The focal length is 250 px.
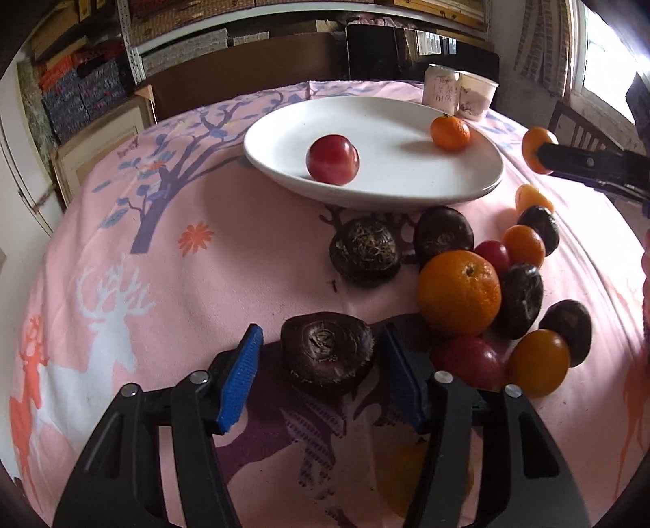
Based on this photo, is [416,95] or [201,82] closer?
[416,95]

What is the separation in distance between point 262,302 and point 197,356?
51mm

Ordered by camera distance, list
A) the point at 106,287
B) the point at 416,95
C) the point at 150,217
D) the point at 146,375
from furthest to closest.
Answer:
the point at 416,95
the point at 150,217
the point at 106,287
the point at 146,375

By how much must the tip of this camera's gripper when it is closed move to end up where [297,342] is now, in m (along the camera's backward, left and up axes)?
(0.025, 0.010, 0.002)

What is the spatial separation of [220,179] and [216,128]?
0.587ft

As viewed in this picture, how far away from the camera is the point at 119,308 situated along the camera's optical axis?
14.1 centimetres

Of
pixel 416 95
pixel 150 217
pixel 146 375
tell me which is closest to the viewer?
pixel 146 375

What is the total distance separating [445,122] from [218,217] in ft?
0.808

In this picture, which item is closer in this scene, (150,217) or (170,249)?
(170,249)

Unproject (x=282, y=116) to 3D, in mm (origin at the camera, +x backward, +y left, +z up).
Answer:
(-257, 47, 180)

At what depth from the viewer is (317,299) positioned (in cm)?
14.2

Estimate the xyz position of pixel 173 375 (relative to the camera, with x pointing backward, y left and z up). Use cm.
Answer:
(-11.5, 8.5, -6.2)

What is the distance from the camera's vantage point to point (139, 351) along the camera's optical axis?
123mm

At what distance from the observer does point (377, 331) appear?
128mm

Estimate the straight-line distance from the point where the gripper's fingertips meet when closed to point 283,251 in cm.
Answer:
6.2

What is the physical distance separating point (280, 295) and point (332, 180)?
91 mm

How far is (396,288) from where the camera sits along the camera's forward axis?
14.4 cm

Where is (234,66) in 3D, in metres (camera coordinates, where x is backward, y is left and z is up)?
(-0.748, 0.367, 0.847)

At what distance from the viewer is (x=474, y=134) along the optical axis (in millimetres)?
220

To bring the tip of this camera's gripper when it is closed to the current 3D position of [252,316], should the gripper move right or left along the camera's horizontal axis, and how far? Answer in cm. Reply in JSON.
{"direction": "left", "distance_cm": 3.9}

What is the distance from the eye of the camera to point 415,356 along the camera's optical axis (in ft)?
0.282

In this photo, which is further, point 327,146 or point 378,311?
point 327,146

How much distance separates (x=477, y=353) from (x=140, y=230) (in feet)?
0.881

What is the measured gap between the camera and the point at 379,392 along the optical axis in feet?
0.357

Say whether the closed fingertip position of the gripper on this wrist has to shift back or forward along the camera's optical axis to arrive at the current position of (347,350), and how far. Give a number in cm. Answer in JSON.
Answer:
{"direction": "back", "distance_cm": 2.8}

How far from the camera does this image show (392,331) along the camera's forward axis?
10.5 cm

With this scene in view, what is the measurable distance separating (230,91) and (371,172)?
101.3 cm
